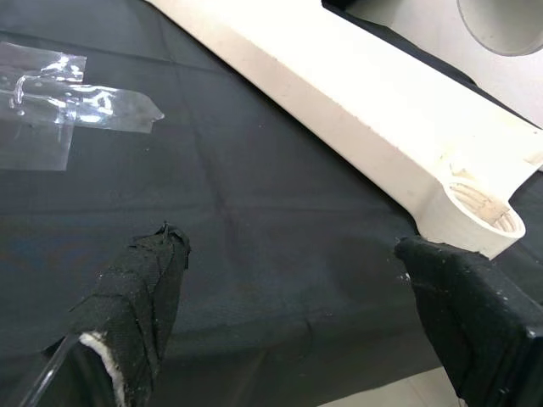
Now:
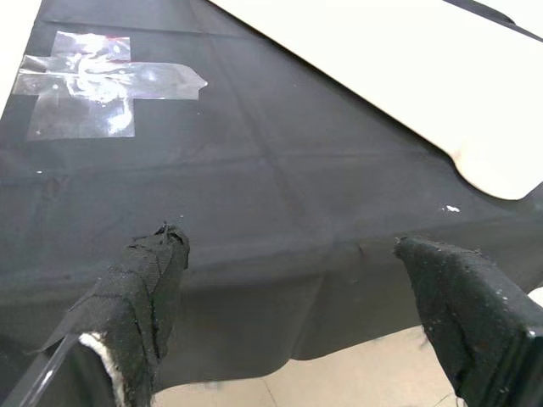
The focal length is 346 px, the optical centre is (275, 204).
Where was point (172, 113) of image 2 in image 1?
[117, 146]
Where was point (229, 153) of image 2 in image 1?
[174, 199]
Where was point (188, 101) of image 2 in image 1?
[138, 134]
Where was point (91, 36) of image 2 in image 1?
[40, 51]
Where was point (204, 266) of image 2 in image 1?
hidden
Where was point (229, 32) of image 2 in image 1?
[198, 63]
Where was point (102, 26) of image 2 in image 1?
[56, 42]
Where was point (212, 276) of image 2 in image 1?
hidden
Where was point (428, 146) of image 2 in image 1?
[392, 204]
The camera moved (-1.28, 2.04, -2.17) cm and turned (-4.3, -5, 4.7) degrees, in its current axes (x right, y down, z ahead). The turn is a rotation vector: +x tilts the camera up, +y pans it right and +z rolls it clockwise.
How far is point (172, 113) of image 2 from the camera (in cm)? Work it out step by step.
Match in image 1: (117, 146)
Lens distortion: small
Without the rotation = (117, 146) rotated by (4.3, 5, -4.7) degrees = (145, 133)
Shift in x = 145 - 172 = -27 px
Pixels from centre = 145 - 275 = -130 px
Depth = (focal length * move right - pixels from centre * move ahead) / shift = (346 * (-1.28) - (-130) * (-2.17)) / (-27) = (-442.88 - 282.1) / (-27) = -724.98 / (-27) = 26.9 cm
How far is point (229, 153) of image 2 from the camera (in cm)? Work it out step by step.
Match in image 1: (174, 199)
Lens distortion: small
Without the rotation = (174, 199) rotated by (4.3, 5, -4.7) degrees = (205, 180)
Shift in y = 180 - 153 = 27 px
Pixels from centre = 180 - 204 = -24 px
Depth = (focal length * move down - pixels from centre * move ahead) / shift = (346 * 2.04 - (-24) * (-2.17)) / 27 = (705.84 - 52.08) / 27 = 653.76 / 27 = 24.2 cm
